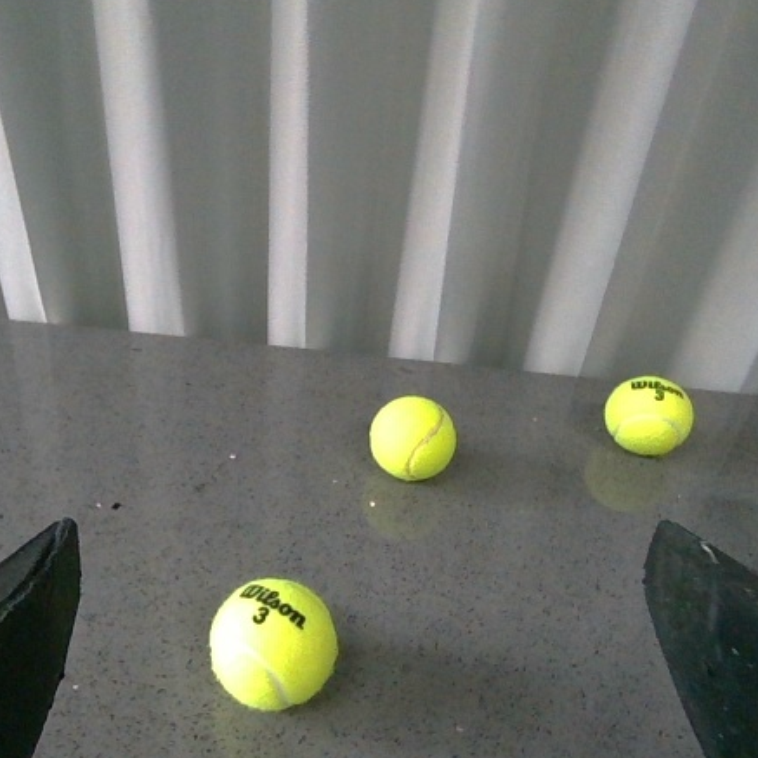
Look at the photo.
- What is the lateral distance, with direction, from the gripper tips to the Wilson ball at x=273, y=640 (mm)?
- Best guess: 19 mm left.
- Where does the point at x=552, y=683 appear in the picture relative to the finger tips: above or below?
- In the picture, the point at x=552, y=683 is below the finger tips.
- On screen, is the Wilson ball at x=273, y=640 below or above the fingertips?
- The Wilson ball at x=273, y=640 appears below the fingertips in the picture.
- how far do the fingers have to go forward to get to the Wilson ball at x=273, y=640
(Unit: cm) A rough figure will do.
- 16 cm in the pointing direction.
